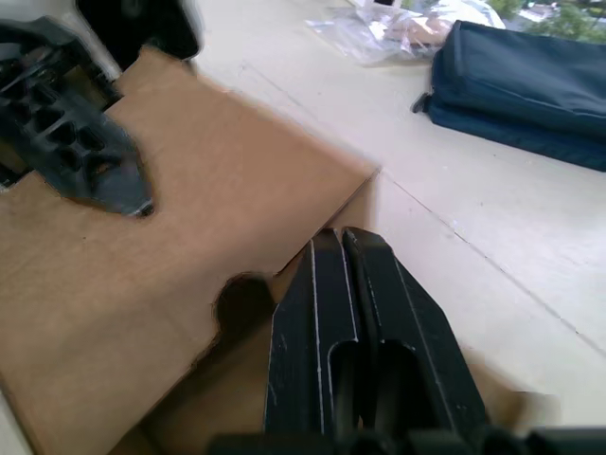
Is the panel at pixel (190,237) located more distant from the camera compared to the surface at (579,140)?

No

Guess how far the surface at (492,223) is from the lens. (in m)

0.257

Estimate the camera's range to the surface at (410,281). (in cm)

7.3

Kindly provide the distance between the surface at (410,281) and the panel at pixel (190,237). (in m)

0.063

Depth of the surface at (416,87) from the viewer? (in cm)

39.7

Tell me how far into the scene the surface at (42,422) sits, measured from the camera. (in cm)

8.7

